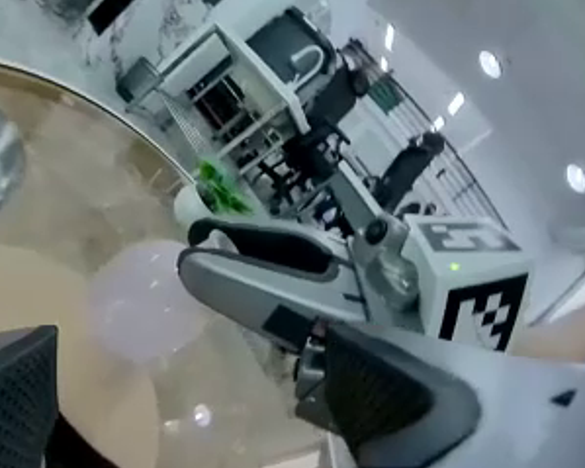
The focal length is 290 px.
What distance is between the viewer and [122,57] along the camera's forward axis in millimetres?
1430

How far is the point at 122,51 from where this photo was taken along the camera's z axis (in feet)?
4.583

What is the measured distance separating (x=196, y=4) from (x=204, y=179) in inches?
73.13

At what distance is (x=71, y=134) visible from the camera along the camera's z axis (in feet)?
0.906

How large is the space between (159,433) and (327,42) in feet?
7.507

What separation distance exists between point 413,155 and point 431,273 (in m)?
1.952

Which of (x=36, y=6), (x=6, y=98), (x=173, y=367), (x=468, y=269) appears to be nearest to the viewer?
(x=468, y=269)

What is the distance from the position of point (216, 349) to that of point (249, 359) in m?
0.059

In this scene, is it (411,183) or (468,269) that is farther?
(411,183)

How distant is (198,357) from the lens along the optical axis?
1.591 ft

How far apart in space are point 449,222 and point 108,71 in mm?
2028

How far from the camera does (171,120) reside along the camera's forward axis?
6.457 ft

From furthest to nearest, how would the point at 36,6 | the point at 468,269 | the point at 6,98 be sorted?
the point at 36,6
the point at 6,98
the point at 468,269

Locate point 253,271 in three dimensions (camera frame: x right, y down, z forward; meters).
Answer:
(-0.020, 0.020, 0.159)

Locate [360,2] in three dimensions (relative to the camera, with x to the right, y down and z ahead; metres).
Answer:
(1.277, -3.434, 3.876)

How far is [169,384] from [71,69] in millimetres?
1606

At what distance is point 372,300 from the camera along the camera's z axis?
0.169 metres

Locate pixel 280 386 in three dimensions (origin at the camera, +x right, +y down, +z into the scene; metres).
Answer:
(-0.009, 0.238, 0.456)

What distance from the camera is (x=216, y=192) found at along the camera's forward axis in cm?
31.0

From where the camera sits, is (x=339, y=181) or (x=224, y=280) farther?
(x=339, y=181)

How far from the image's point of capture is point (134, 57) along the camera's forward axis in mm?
1496

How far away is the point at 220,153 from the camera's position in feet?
4.449

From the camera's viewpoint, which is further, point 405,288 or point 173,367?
point 173,367
